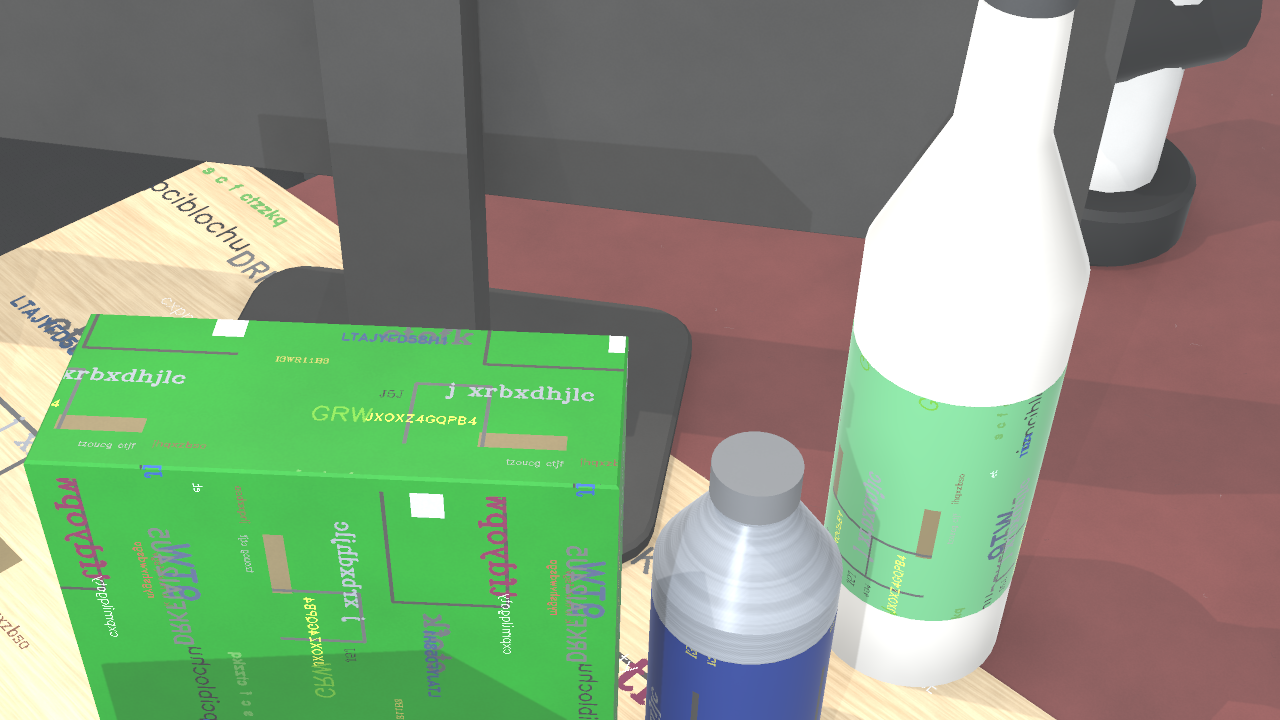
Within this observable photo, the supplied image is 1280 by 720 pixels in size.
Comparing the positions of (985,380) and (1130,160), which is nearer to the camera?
(985,380)

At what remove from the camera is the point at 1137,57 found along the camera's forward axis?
0.794m

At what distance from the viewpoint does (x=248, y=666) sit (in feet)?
1.641

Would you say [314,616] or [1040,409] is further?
[1040,409]

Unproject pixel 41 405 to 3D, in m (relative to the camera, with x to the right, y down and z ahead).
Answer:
(-0.277, 0.021, 0.767)

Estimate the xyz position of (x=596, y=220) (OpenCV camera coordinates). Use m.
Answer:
(-0.023, -0.075, 0.891)

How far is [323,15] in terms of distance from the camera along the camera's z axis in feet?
1.992

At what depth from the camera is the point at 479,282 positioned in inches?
27.15

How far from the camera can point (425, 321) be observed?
2.281 ft

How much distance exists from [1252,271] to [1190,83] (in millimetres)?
190

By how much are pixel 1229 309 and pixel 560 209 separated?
1.156ft

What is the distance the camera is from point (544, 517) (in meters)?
0.454

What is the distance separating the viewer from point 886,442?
0.584m

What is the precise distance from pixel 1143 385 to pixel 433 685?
43.5cm

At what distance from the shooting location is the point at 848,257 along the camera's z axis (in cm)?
87.2

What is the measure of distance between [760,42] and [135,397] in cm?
27.1

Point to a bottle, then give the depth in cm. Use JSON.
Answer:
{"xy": [743, 594], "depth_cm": 53.6}

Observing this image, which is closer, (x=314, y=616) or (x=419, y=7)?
(x=314, y=616)
